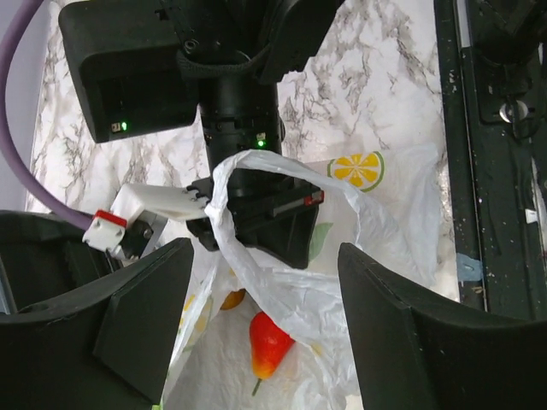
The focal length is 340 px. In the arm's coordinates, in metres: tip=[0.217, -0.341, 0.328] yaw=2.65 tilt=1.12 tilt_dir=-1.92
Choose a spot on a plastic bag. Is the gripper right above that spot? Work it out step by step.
Plastic bag: at (386, 213)
Where the gripper would land: (326, 270)
Error right in the picture ≈ 0.059 m
Error up in the picture ≈ 0.042 m
Picture right, in the arm's axes = (cos(yaw), sin(yaw)) = (cos(2.65), sin(2.65)) = (-0.882, 0.472)
Picture up, in the arm's axes = (-sin(yaw), cos(yaw)) = (-0.472, -0.882)
Move = error right × picture right + error up × picture up = 0.059 × (-0.882, 0.472) + 0.042 × (-0.472, -0.882) = (-0.072, -0.009) m
New position = tip + move = (0.217, -0.341) + (-0.072, -0.009) = (0.145, -0.350) m
Length of the move = √((-0.072)² + (-0.009)²) = 0.073 m
Lined up (within 0.02 m)? 0.073 ≥ 0.02, so no
